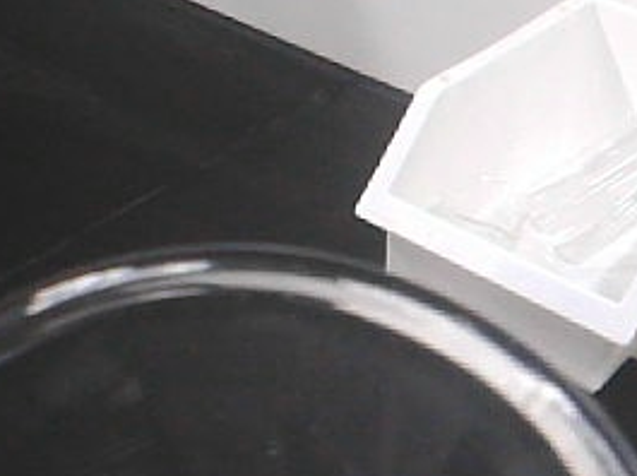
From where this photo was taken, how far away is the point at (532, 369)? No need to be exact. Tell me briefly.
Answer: In camera coordinates, the point at (532, 369) has a depth of 11cm.
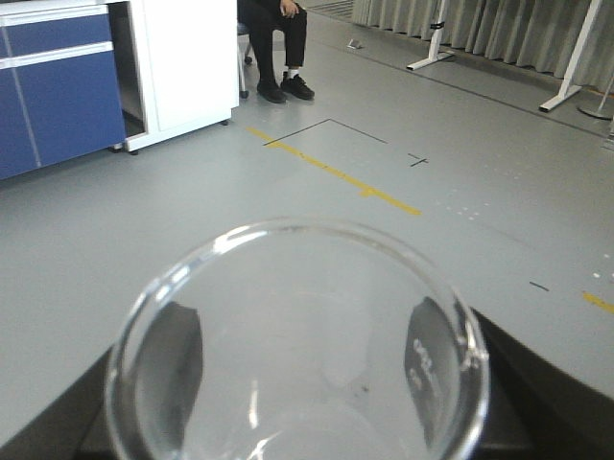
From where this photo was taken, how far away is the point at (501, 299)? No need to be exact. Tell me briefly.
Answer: In camera coordinates, the point at (501, 299) has a depth of 167cm.
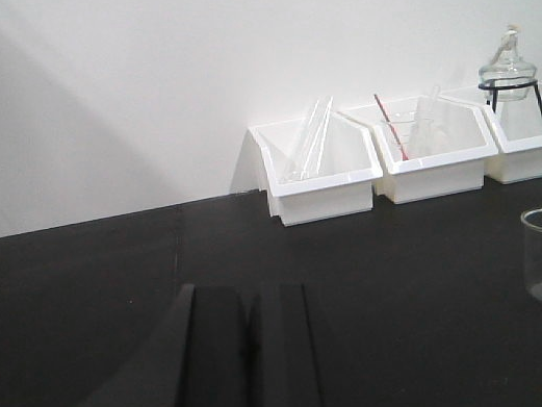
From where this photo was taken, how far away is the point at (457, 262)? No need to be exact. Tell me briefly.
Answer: In camera coordinates, the point at (457, 262) has a depth of 55cm.
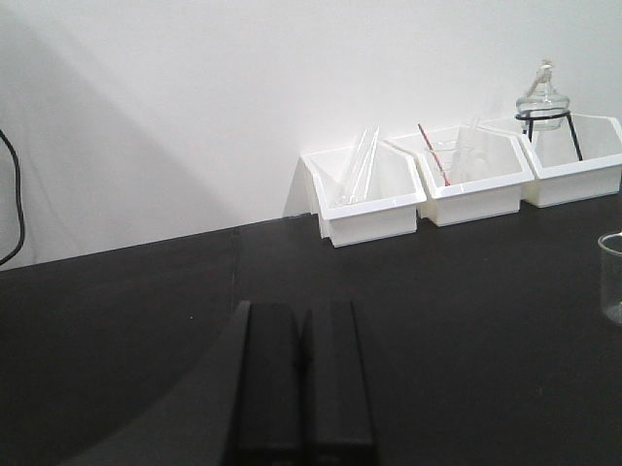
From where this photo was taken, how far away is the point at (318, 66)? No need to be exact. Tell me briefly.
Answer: In camera coordinates, the point at (318, 66) has a depth of 83cm.
